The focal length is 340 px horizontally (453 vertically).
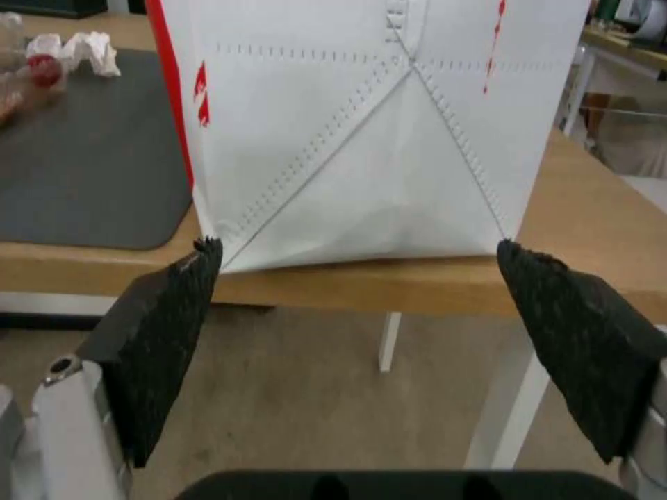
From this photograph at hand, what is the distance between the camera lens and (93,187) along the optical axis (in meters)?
0.263

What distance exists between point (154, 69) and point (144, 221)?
0.947ft

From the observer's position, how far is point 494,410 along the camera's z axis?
42.9 cm

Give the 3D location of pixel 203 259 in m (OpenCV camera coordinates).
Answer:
(-0.044, 0.002, 0.112)

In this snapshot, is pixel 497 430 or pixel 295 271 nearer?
pixel 295 271

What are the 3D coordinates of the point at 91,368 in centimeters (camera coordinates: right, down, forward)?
(-5.1, 1.8, 7.0)

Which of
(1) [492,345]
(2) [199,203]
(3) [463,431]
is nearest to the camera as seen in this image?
(2) [199,203]

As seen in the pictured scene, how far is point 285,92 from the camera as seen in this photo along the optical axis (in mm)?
170

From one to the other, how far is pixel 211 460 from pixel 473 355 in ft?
2.984

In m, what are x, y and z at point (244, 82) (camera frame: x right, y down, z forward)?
(-0.045, -0.064, 0.167)

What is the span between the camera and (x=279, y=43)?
161 mm

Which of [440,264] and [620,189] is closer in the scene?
[440,264]

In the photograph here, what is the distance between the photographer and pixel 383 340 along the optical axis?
1140 mm

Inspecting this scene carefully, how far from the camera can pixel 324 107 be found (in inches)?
6.83

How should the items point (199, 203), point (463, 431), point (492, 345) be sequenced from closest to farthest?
point (199, 203) < point (463, 431) < point (492, 345)

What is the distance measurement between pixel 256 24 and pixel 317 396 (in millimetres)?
994

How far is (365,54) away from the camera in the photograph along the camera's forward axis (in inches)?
6.50

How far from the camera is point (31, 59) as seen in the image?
346 mm

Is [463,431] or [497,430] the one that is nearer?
[497,430]

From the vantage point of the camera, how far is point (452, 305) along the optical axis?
241 millimetres

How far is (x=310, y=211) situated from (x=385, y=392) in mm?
977

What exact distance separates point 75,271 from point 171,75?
120 mm

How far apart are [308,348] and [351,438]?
0.289m
